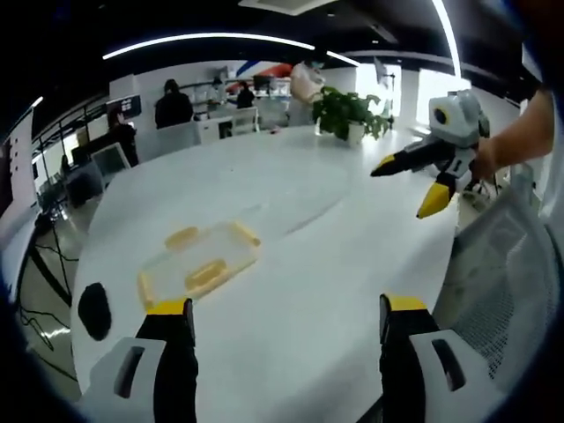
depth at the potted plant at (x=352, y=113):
69.4 centimeters
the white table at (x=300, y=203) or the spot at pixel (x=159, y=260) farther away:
the white table at (x=300, y=203)
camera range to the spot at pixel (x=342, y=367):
13.3 centimeters
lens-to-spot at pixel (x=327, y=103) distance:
72.2 centimeters
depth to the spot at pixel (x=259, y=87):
355.6 centimeters
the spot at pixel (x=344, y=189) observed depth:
44.3 centimeters
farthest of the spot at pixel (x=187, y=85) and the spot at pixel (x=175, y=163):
the spot at pixel (x=187, y=85)
